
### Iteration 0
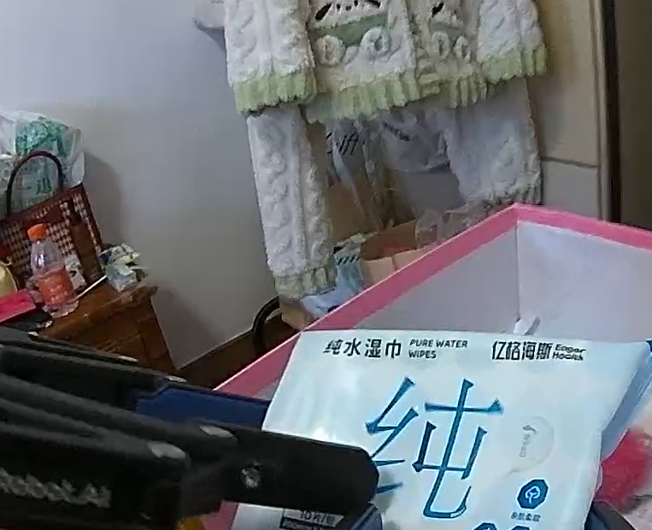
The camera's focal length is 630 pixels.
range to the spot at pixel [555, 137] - 121.1 cm

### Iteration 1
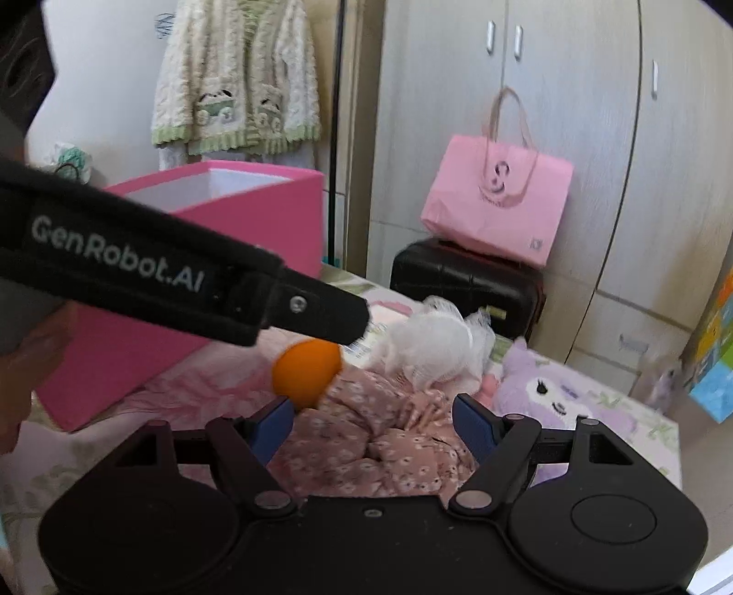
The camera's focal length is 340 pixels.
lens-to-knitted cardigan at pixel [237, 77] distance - 75.3 cm
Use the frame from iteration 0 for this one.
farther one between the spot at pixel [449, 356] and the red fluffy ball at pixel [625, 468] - the red fluffy ball at pixel [625, 468]
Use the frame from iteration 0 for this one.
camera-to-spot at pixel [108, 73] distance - 137.4 cm
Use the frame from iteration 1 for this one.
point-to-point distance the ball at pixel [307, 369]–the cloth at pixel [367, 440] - 5.1 cm
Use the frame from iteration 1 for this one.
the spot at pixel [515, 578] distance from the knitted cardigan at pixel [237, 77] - 112.6 cm
